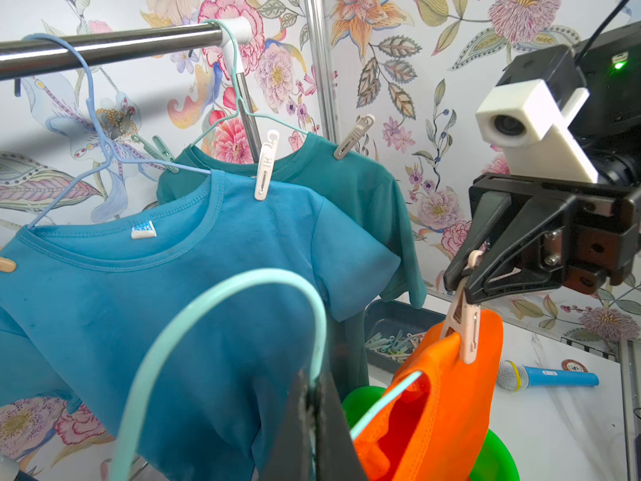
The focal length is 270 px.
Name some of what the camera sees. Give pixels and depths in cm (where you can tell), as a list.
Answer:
- pale beige clothespin (464,320): 18.7 cm
- pale teal hanger (226,287)

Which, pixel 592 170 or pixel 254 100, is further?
pixel 254 100

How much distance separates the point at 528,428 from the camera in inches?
20.08

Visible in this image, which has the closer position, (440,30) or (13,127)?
(13,127)

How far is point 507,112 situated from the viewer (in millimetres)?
158

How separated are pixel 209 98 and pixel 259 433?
62.6 centimetres

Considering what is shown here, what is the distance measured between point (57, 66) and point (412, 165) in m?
0.699

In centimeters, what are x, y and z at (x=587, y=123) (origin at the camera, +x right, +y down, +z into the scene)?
(19.9, -8.2, 20.3)

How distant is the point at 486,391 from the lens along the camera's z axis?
0.719ft

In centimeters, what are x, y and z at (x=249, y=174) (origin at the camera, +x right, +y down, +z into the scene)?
(-10.4, -8.9, 38.6)

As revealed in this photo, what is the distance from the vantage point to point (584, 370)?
1.879 feet

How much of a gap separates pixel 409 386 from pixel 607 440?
0.595 metres

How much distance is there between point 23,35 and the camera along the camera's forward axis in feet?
1.129

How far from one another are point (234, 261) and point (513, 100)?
0.297 meters

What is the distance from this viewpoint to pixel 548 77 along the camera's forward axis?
144mm

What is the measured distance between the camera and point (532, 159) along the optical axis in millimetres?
185

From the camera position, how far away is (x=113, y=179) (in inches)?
17.86

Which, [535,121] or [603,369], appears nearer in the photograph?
[535,121]
